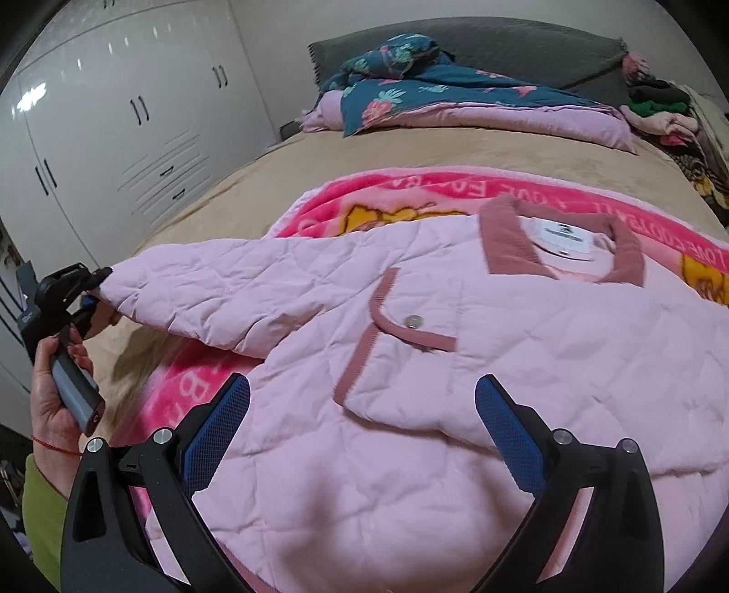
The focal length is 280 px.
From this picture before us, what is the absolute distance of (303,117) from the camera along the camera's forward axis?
4.611ft

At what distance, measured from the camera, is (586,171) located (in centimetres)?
48.0

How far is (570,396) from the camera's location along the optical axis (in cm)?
13.1

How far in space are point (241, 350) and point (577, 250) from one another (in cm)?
40.5

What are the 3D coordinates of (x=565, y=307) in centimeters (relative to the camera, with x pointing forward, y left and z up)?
(18.8, -16.7, -0.6)

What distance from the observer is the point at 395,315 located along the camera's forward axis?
0.755ft

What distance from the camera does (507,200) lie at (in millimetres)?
320

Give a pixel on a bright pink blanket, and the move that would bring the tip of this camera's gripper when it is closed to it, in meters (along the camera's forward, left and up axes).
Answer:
(409,192), offset (0.328, -0.079, 0.222)

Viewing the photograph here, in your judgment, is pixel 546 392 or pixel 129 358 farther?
pixel 129 358

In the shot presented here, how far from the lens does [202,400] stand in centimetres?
26.0

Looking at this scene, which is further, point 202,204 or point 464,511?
point 202,204

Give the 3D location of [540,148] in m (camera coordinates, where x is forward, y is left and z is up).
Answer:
(0.609, -0.517, 0.440)

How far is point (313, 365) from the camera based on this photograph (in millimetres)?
235

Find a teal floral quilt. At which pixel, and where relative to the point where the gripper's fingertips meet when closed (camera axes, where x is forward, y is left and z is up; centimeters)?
(433, 87), offset (72.9, -28.1, 88.4)

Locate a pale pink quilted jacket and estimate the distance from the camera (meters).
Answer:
(455, 365), 0.186 meters

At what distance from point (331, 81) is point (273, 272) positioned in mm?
1469

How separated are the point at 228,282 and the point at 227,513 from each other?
0.275 m

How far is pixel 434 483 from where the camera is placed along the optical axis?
5.86 inches

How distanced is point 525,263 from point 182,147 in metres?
2.221

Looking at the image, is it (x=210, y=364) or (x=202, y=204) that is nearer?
(x=210, y=364)

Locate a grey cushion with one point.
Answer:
(501,41)
